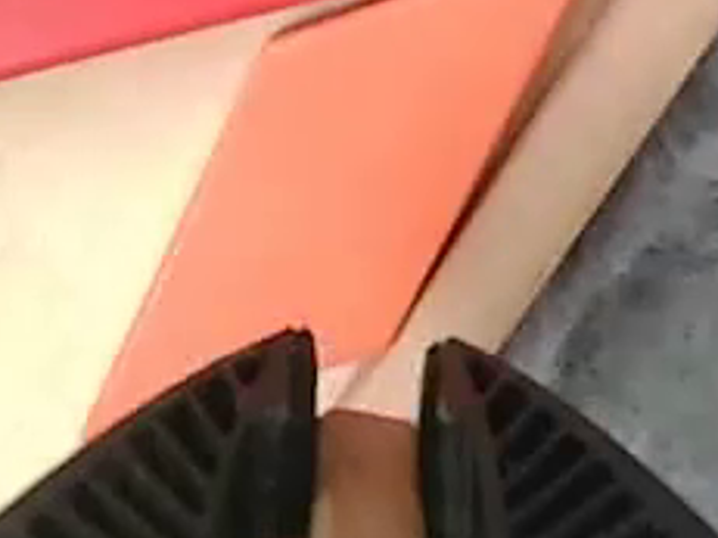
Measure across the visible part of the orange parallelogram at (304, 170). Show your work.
Actual size ≈ 2.6 cm
Edge pixels: (223, 132), (451, 238)
Size in the image = √((451 - 223)² + (238 - 132)²) = 251 px
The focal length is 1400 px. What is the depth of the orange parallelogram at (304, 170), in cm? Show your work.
Depth = focal length × actual size / size in the image = 1400 × 2.6 / 251 = 14.5 cm
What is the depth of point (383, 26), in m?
0.14
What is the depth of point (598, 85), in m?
0.14
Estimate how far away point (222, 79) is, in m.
0.15
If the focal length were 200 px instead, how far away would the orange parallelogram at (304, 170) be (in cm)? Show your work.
Depth = focal length × actual size / size in the image = 200 × 2.6 / 251 = 2.1 cm
